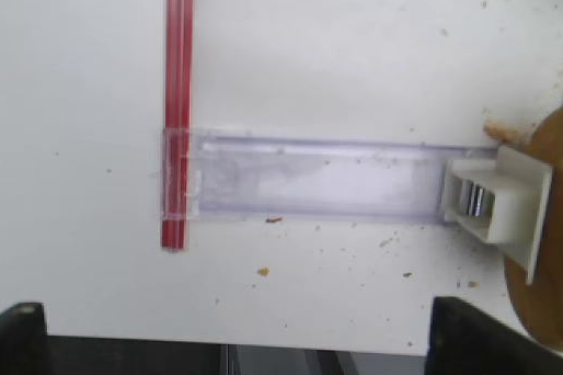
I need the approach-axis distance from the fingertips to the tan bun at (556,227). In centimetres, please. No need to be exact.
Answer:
6 cm
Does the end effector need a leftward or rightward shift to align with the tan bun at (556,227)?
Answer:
right
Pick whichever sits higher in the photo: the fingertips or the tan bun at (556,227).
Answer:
the tan bun at (556,227)
